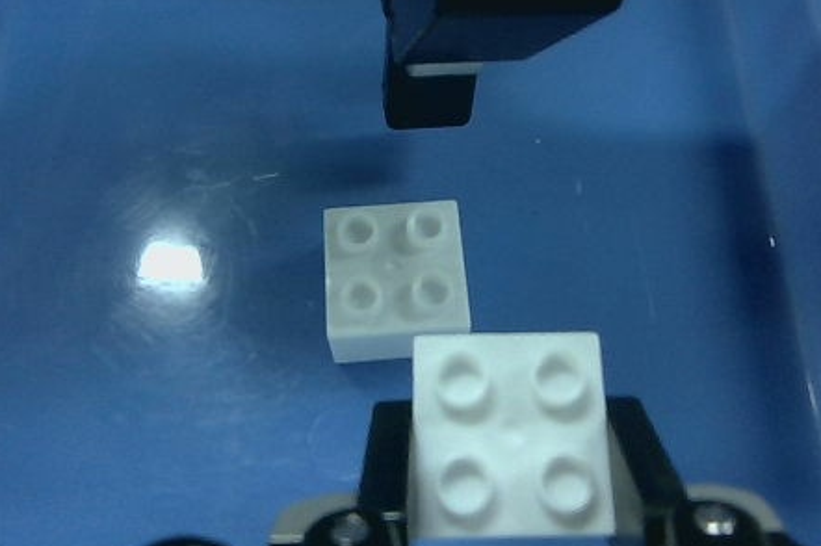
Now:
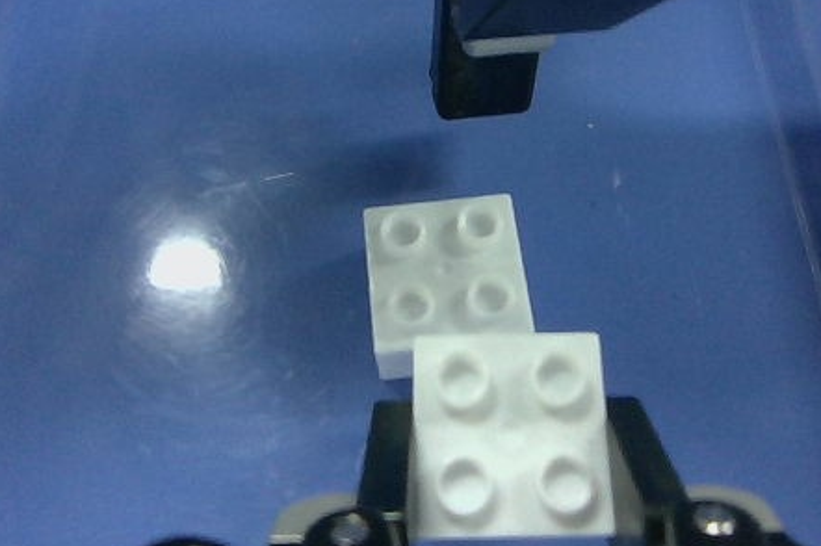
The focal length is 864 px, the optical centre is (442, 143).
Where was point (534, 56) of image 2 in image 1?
[471, 77]
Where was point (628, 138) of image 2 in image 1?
[571, 150]
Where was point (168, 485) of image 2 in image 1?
[140, 449]
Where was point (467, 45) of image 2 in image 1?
[407, 67]
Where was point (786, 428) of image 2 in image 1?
[695, 414]
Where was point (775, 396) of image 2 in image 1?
[687, 385]
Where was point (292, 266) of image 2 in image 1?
[260, 257]
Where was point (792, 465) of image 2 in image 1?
[698, 447]
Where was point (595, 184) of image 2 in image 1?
[538, 191]
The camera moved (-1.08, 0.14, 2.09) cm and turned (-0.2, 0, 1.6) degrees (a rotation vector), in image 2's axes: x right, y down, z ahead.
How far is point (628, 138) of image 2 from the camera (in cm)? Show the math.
Match in image 1: (571, 150)
Lens distortion: small
Without the rotation = (571, 150) rotated by (0.2, 0, -1.6) degrees = (571, 143)
Shift in x = 571 - 628 = -57 px
Pixels from centre = 571 - 442 = 129 px
Depth = (focal length · move right - pixels from centre · move ahead) / shift = (864 · (-1.08) - 129 · 2.09) / (-57) = (-933.12 - 269.61) / (-57) = -1202.73 / (-57) = 21.1 cm
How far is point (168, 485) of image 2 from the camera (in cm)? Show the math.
Match in image 1: (140, 449)
Lens distortion: small
Without the rotation = (140, 449) rotated by (0.2, 0, -1.6) degrees = (149, 454)
Shift in y = 454 - 485 = -31 px
Pixels from centre = 454 - 143 = 311 px
Depth = (focal length · move down - pixels from centre · move ahead) / shift = (864 · 0.14 - 311 · 2.09) / (-31) = (120.96 - 649.99) / (-31) = -529.03 / (-31) = 17.1 cm
